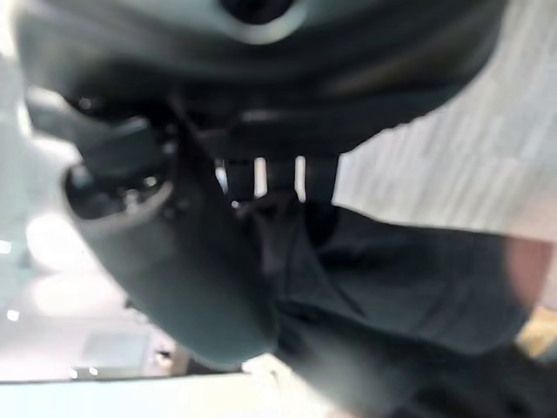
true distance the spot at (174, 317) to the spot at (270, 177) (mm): 79
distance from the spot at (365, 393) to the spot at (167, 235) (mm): 154
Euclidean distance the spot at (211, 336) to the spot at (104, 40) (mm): 69
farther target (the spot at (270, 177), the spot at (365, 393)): spot at (365, 393)
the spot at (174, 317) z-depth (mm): 65
